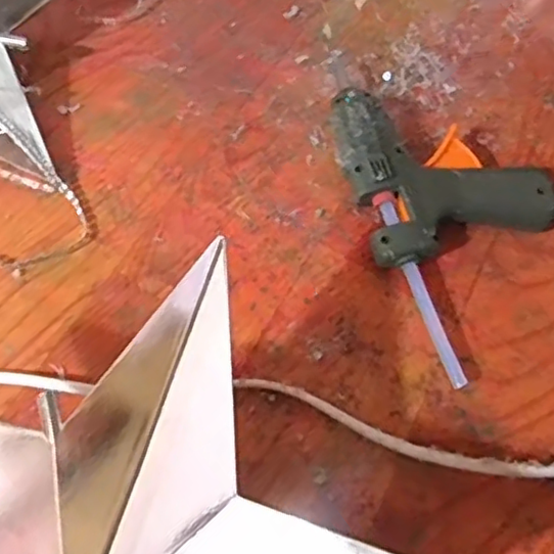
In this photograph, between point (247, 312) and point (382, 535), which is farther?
point (247, 312)

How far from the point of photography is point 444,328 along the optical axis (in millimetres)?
356

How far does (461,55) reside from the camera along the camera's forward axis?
42.2cm

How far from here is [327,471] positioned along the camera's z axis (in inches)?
13.03

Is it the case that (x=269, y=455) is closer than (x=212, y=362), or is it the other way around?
(x=212, y=362)

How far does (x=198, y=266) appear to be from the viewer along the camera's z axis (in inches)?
10.82

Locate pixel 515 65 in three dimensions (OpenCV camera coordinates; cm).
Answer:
(16.5, -14.5, 42.2)

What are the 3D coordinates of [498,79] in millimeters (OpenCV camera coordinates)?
(151, -134, 418)

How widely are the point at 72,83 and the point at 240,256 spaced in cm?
16.0

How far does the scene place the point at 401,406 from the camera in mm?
341

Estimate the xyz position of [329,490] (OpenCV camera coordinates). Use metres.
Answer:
(0.024, 0.097, 0.328)

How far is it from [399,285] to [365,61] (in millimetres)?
159

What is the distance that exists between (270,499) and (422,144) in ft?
0.722

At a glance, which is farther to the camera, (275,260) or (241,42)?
(241,42)

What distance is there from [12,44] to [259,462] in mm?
275

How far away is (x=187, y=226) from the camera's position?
0.367 meters

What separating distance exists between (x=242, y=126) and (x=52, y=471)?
0.228 m

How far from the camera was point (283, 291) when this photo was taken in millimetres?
358

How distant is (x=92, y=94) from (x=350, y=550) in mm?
292

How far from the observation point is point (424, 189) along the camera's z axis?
357 mm

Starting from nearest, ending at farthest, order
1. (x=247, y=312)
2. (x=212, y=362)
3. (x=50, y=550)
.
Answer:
(x=50, y=550) < (x=212, y=362) < (x=247, y=312)

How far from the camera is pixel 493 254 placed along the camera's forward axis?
37.8 cm

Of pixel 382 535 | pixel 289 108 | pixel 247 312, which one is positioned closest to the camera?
pixel 382 535
